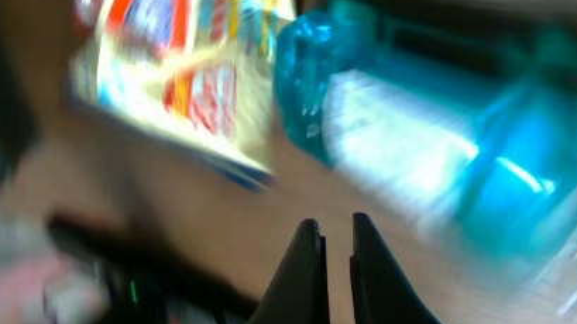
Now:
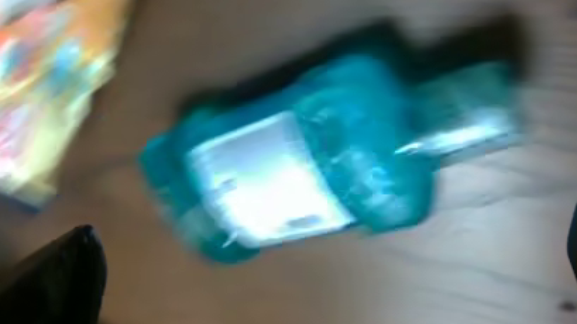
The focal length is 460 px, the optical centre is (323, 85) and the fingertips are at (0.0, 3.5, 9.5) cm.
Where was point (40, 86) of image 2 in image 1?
[237, 38]
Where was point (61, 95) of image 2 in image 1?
[257, 41]
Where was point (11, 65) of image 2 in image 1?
[207, 17]
